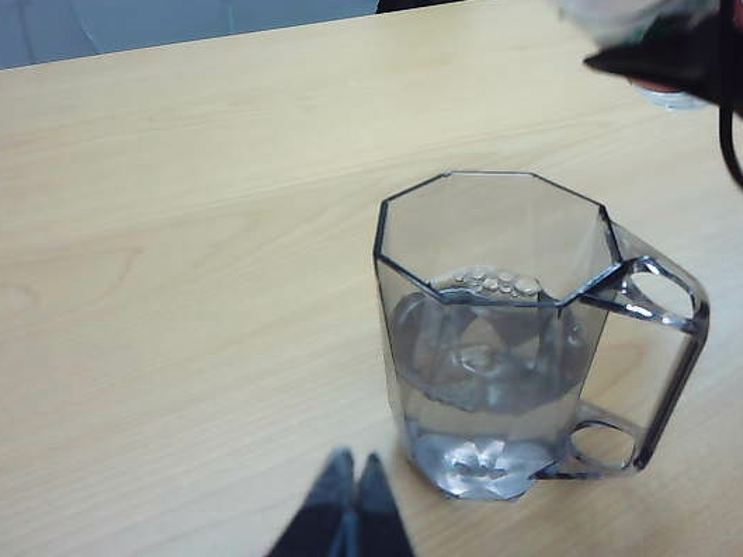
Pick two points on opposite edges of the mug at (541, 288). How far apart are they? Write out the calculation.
Actual span ≈ 11.3 cm
Edges: (529, 172), (563, 478)
Span in pixels = √((563 − 529)² + (478 − 172)²) = 308 px
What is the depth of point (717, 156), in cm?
47.3
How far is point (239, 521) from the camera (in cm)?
23.3
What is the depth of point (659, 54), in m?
0.25
